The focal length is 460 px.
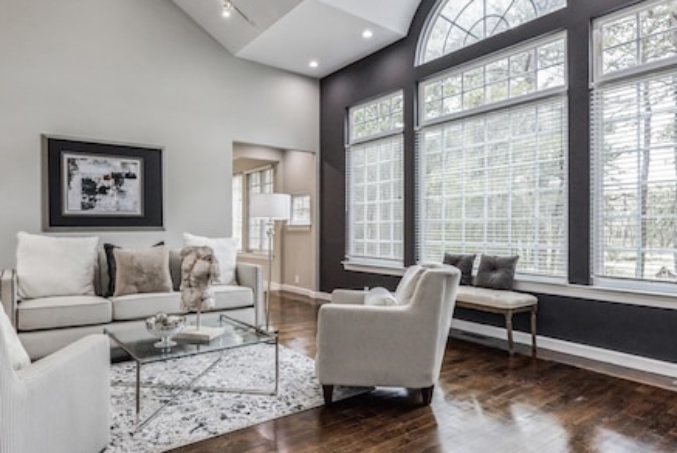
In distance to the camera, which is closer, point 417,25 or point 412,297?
point 412,297

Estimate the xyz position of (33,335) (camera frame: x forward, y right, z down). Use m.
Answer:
(3.57, -2.41, 0.85)

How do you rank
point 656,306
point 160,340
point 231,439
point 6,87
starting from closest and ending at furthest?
point 231,439 → point 160,340 → point 656,306 → point 6,87

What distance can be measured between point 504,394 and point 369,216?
339cm

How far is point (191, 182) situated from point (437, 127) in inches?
120

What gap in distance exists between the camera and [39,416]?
1.60m

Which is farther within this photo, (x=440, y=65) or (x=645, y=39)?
(x=440, y=65)

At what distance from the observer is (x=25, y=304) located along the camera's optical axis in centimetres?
364

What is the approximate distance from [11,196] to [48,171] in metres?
0.41

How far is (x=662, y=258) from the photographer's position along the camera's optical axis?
11.9 ft

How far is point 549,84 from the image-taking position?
4194 mm

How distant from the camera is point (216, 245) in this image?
4824 mm

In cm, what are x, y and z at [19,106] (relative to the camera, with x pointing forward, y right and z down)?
(436, -322, -121)

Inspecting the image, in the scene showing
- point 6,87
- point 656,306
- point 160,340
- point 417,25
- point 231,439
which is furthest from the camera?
point 417,25

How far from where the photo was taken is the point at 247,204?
8365mm

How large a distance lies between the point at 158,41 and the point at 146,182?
1702 mm

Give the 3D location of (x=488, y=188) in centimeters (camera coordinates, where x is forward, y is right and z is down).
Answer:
(475, 153, -40)

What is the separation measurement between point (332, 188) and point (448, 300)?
397 centimetres

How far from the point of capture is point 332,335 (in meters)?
2.90

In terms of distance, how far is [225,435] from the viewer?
2.57 meters

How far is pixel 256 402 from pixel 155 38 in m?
4.33

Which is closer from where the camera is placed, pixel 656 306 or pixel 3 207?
pixel 656 306

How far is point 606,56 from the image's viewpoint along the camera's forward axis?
12.5 ft
